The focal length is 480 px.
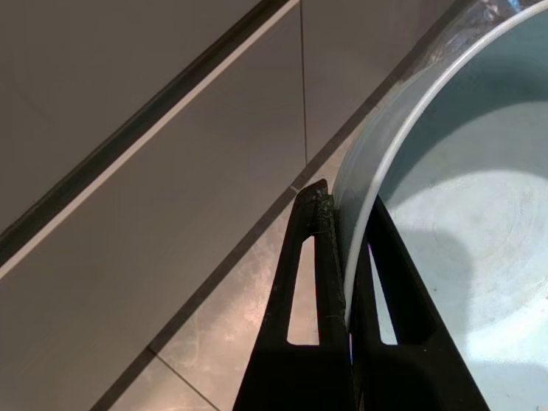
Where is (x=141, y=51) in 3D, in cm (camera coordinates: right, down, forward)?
(-9.6, -11.1, 35.7)

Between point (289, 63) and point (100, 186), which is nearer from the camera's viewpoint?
point (100, 186)

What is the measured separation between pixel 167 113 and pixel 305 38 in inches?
8.00

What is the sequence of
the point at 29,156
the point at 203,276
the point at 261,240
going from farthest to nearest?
the point at 261,240
the point at 203,276
the point at 29,156

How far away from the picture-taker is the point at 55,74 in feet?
1.014

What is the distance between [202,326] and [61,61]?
0.529 metres

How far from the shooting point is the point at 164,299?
1.988 ft

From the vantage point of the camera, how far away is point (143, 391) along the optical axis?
0.716 metres

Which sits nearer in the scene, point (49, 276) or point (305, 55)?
point (49, 276)

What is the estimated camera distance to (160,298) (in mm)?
596

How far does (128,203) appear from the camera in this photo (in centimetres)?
44.4

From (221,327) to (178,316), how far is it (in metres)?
0.073

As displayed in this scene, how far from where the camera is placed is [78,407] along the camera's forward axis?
574 mm

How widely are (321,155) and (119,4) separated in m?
0.586

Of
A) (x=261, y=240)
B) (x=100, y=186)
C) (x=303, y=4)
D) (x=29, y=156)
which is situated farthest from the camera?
(x=261, y=240)

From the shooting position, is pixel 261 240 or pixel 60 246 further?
pixel 261 240

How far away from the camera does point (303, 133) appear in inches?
27.08

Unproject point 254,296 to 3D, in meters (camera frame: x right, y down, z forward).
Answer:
(-0.031, 0.147, 0.768)

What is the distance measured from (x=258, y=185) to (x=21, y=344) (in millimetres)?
341

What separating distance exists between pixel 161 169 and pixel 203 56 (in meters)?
0.109

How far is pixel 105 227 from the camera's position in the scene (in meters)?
0.434

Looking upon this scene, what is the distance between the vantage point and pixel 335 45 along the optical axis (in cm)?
61.2

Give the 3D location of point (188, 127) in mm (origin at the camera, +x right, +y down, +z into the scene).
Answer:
(-79, -72, 454)
